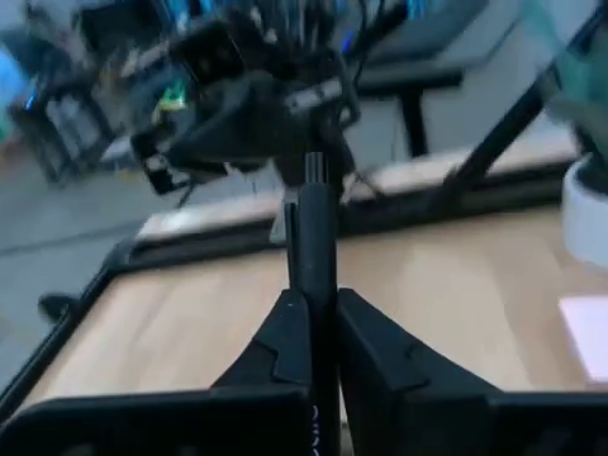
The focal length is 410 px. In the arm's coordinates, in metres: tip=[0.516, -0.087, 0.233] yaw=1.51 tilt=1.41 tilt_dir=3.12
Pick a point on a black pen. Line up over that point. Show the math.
Black pen: at (313, 241)
Going straight down, the gripper lands at: (322, 304)
Gap right in the image ≈ 0.002 m
Gap up in the image ≈ 0.002 m
Image right, in the arm's axes = (cos(yaw), sin(yaw)) = (cos(1.51), sin(1.51)) = (0.061, 0.998)
Image up, in the arm's axes = (-sin(yaw), cos(yaw)) = (-0.998, 0.061)
Move = gap right × image right + gap up × image up = 0.002 × (0.061, 0.998) + 0.002 × (-0.998, 0.061) = (-0.002, 0.002) m
Target = tip + move = (0.516, -0.087) + (-0.002, 0.002) = (0.514, -0.085) m
Length of the move = √((-0.002)² + 0.002²) = 0.003 m
Already lined up (within 0.02 m)? 0.003 < 0.02, so yes
